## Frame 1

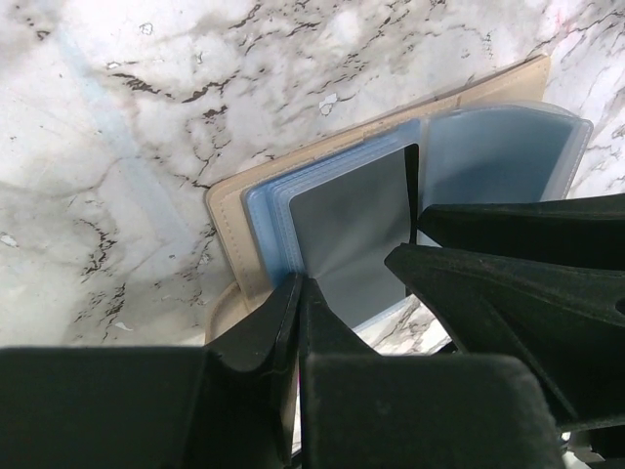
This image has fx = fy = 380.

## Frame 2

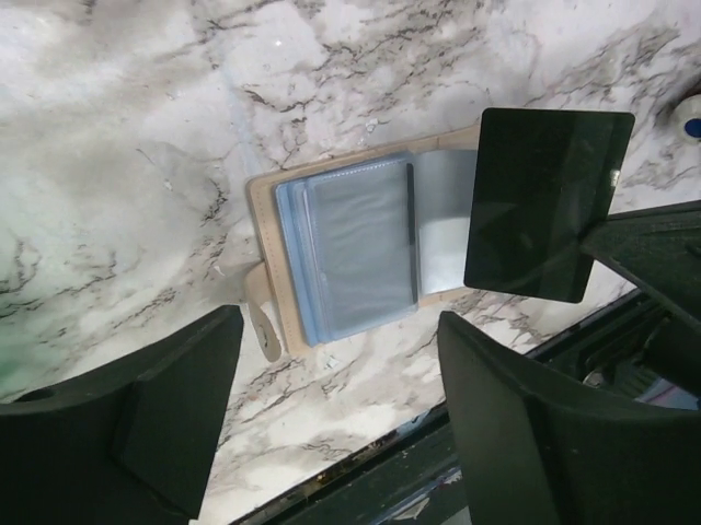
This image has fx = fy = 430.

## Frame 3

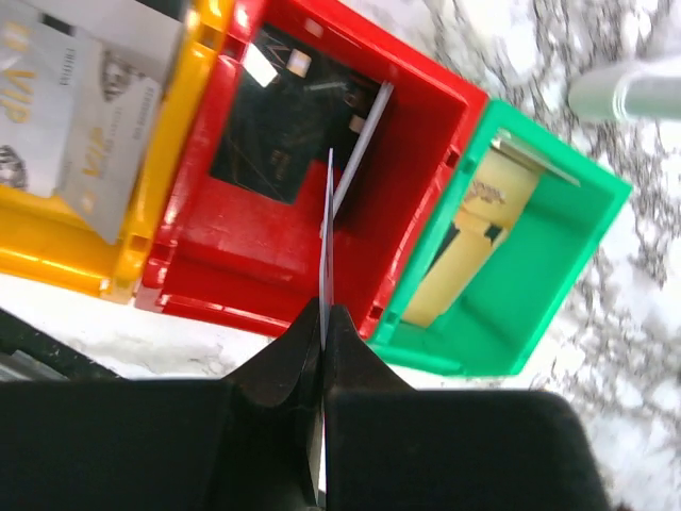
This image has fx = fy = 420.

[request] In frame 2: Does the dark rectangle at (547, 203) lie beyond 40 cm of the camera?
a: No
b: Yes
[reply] a
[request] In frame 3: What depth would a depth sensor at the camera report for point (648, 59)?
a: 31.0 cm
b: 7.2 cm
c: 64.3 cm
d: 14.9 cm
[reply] a
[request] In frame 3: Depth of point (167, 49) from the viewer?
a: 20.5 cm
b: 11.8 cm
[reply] a
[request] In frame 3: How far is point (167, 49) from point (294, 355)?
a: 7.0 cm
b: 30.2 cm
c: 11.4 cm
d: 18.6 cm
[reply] d
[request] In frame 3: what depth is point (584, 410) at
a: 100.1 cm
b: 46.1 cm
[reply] b
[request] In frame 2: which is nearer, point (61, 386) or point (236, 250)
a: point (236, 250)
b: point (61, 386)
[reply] b
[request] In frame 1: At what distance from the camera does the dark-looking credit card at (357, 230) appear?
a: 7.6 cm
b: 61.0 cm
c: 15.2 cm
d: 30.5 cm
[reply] c
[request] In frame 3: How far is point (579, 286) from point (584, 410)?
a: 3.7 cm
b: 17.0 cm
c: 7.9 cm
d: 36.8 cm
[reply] b
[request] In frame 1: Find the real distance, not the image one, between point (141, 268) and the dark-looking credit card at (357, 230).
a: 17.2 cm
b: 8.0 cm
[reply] b
